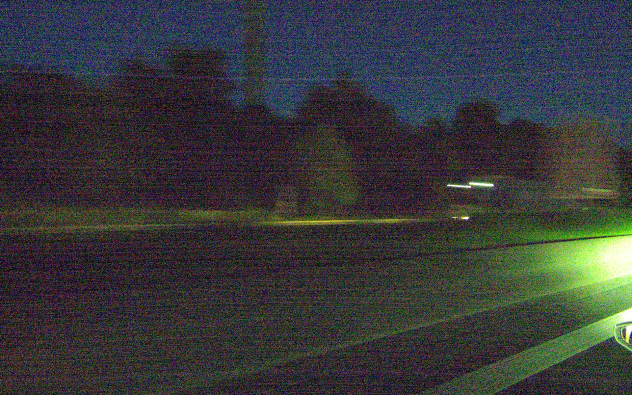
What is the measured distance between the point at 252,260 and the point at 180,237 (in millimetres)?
802

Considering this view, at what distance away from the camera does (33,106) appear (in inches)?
869

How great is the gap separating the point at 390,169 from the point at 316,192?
11.9 m

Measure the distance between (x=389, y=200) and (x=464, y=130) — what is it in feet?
92.7

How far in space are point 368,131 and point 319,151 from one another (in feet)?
27.4

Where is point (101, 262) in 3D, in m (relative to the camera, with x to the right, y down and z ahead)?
(-2.04, 0.57, 3.06)

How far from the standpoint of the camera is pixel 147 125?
2300 cm

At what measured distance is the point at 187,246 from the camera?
3.37 meters

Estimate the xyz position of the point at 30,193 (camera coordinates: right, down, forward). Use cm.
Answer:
(-1814, -41, 2040)

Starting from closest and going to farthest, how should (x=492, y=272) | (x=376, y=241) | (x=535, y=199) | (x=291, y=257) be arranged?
(x=291, y=257) → (x=376, y=241) → (x=492, y=272) → (x=535, y=199)

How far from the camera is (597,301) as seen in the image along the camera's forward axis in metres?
5.16

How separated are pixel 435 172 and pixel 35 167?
40.7m

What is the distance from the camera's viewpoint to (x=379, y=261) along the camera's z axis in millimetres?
3978

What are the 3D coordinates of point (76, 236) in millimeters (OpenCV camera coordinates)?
(-2753, 399, 3687)

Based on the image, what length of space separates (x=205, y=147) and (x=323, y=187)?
11527 millimetres

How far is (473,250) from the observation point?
501 cm

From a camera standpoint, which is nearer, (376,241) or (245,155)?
(376,241)

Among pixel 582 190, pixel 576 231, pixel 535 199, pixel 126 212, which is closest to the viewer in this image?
pixel 576 231

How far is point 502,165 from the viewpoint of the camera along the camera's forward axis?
1915 inches

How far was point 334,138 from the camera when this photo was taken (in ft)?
99.3

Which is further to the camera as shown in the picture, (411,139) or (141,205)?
(411,139)

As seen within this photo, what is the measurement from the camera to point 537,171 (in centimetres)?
5437

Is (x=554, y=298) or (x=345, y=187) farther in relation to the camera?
(x=345, y=187)
